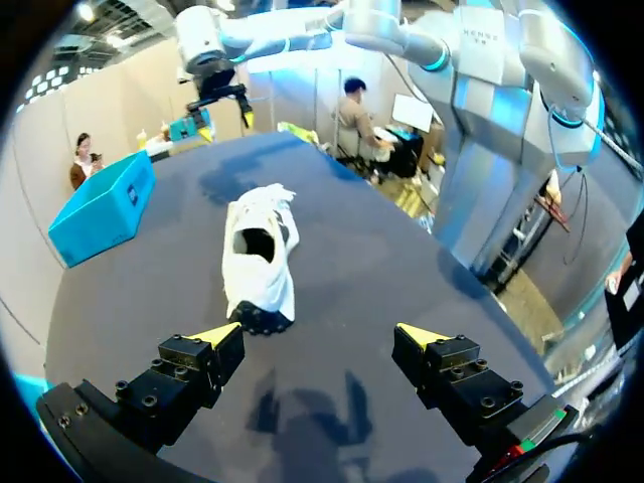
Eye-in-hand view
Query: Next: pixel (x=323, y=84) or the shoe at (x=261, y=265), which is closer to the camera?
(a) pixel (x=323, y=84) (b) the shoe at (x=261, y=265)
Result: b
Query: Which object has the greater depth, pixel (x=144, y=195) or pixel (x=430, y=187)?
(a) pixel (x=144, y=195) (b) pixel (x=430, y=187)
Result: b
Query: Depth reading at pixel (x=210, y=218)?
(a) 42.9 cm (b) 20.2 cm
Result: a
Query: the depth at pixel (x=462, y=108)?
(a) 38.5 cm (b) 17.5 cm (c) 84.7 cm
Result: a
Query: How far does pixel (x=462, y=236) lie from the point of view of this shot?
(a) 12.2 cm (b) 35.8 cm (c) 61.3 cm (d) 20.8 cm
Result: c
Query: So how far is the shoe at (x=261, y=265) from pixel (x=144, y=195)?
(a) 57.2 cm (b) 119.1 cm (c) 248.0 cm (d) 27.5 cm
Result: a
